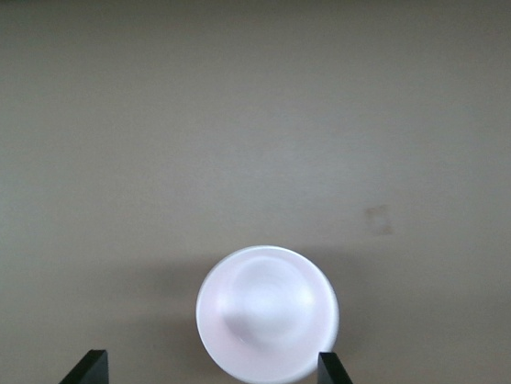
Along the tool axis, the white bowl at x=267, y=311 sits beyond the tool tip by 18.1 centimeters.
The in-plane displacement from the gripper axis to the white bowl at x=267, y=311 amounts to 4.0 centimeters to the right and 3.9 centimeters down.
